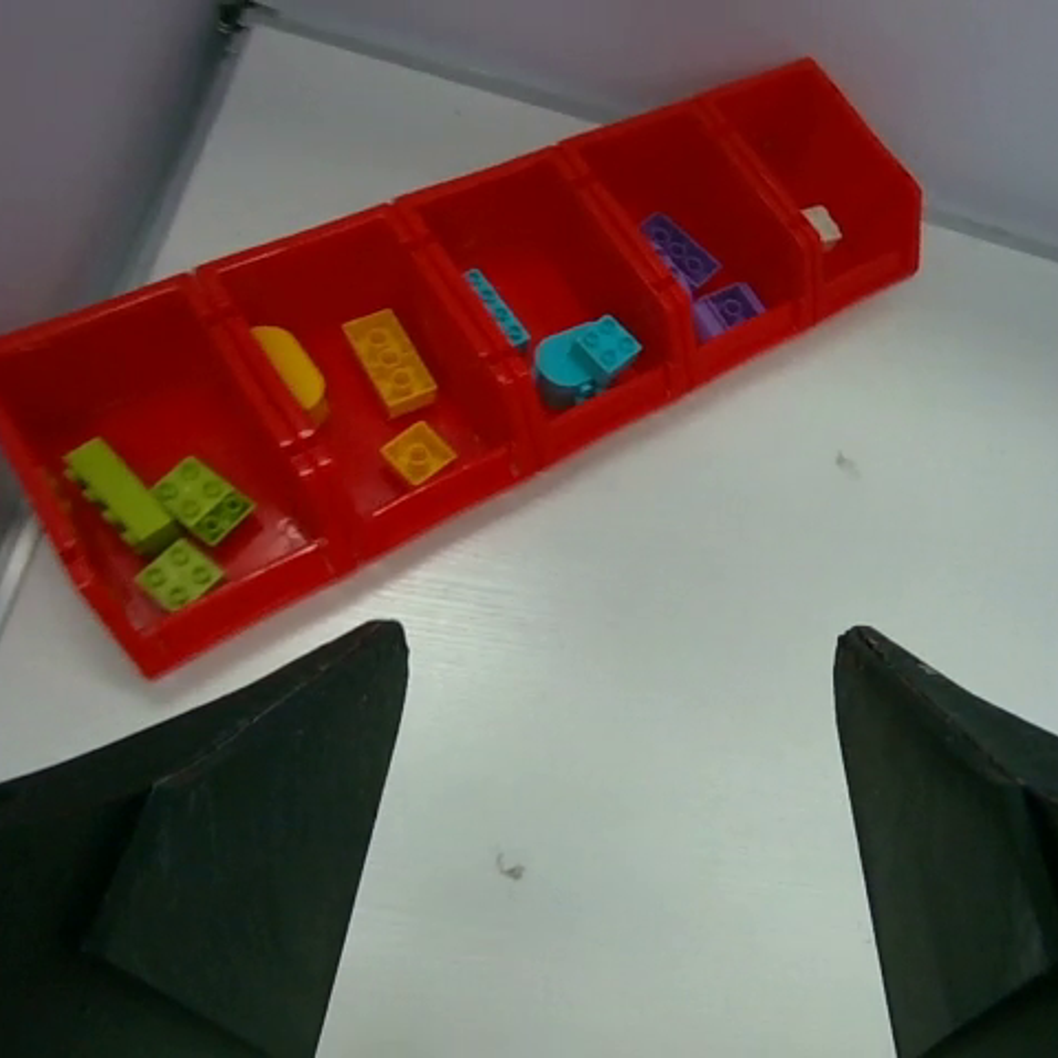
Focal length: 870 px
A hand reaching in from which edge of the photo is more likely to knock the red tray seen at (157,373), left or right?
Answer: left
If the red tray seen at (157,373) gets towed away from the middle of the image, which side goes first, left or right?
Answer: left
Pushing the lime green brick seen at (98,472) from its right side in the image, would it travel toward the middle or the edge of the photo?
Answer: the edge
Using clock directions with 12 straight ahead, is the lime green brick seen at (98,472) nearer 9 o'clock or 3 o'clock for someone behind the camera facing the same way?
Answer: 9 o'clock
